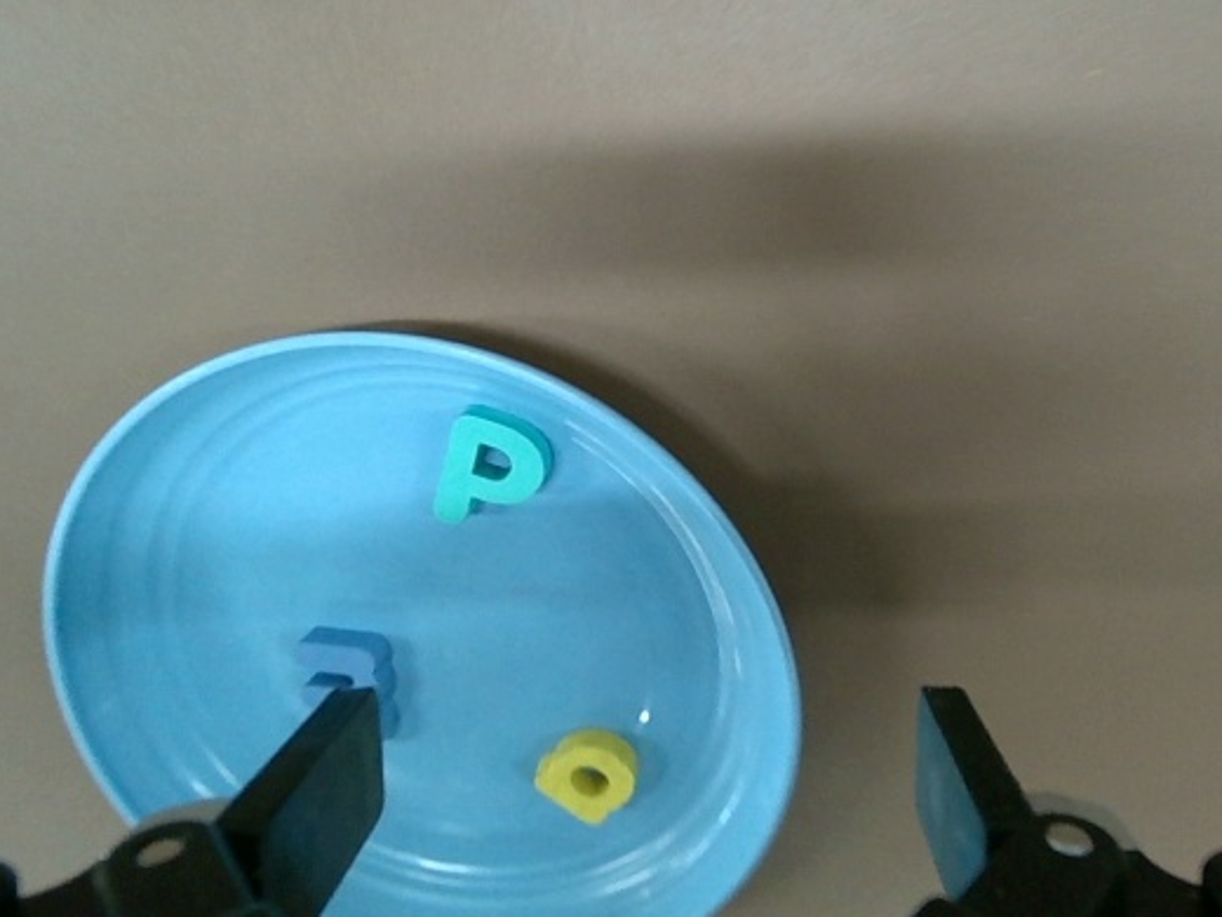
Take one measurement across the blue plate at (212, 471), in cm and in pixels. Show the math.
True size: about 18.9 cm
Edges: (43, 624), (783, 624)
Size in pixels = 783 - 43 = 740 px
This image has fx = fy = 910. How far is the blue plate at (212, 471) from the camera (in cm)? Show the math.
Depth = focal length * true size / size in pixels = 910 * 18.9 / 740 = 23.2 cm
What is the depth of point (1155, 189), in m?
0.202
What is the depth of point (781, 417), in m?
0.227
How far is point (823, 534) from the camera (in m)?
0.235
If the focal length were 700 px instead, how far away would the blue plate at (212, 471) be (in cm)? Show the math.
Depth = focal length * true size / size in pixels = 700 * 18.9 / 740 = 17.9 cm
